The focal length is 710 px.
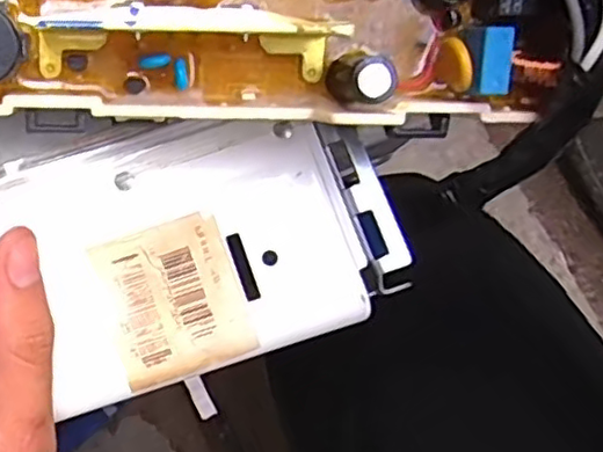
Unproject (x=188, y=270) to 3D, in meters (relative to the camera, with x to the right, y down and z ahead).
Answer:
(-0.037, 0.015, 0.229)

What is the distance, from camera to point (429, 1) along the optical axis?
21.0cm

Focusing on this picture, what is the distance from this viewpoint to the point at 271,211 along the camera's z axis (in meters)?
0.24

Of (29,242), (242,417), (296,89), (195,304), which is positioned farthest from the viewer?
(242,417)

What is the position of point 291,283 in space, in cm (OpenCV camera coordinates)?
(-0.4, 1.8, 23.6)

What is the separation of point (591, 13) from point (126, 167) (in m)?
0.14

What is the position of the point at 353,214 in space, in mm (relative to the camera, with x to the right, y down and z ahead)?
(16, -4, 248)

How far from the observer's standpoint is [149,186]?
0.751ft

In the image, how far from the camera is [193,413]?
728 millimetres

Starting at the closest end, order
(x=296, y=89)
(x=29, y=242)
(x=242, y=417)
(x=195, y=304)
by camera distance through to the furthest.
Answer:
(x=29, y=242) < (x=296, y=89) < (x=195, y=304) < (x=242, y=417)

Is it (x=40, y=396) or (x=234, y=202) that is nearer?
(x=40, y=396)

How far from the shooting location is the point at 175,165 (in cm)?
23.1

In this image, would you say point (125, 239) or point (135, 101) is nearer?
point (135, 101)

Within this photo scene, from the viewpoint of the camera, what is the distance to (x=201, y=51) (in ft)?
0.66

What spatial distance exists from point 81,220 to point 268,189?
0.204 feet

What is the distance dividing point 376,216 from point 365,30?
2.53 inches

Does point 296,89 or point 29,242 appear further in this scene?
point 296,89

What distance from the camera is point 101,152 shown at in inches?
8.96

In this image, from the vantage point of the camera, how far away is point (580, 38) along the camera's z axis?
197 mm

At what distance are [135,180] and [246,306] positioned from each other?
0.179 ft

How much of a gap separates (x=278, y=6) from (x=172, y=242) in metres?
0.08

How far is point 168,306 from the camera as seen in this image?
22.7cm
